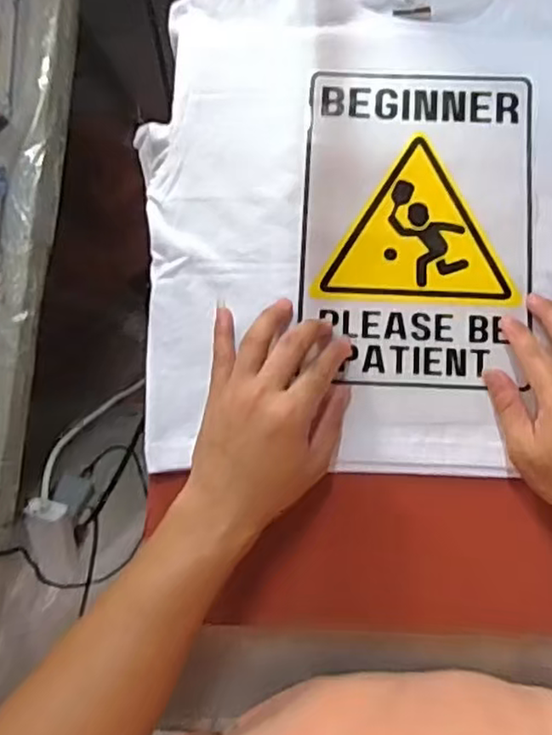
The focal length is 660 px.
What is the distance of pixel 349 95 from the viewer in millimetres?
506

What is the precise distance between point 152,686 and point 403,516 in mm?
194

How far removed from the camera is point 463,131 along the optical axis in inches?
19.60

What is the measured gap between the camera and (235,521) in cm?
43.6

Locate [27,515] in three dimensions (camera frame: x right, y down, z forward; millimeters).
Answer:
(-251, 147, 728)

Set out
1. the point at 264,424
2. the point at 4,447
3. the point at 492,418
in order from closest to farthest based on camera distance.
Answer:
the point at 264,424
the point at 492,418
the point at 4,447

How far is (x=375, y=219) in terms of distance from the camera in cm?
49.8

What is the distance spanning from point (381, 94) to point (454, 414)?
0.26m

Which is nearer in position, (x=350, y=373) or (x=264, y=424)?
(x=264, y=424)

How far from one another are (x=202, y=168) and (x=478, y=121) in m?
0.22

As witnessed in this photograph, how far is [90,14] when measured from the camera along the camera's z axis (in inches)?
44.42

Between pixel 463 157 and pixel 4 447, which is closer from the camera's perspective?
pixel 463 157

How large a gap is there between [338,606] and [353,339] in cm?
19.4

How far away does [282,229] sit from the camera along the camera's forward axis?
50.7cm

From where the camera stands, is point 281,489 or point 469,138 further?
point 469,138

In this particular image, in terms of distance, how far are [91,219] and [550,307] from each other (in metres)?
1.05

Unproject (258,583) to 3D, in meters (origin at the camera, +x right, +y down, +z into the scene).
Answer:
(-0.009, 0.152, 0.496)

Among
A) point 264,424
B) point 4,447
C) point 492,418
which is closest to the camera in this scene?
point 264,424

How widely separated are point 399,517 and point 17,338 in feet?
1.33

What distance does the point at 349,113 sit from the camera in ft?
1.66

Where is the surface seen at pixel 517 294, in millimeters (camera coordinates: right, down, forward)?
(186, -56, 485)

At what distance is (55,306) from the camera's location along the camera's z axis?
1.33 meters

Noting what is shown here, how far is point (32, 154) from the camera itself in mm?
674
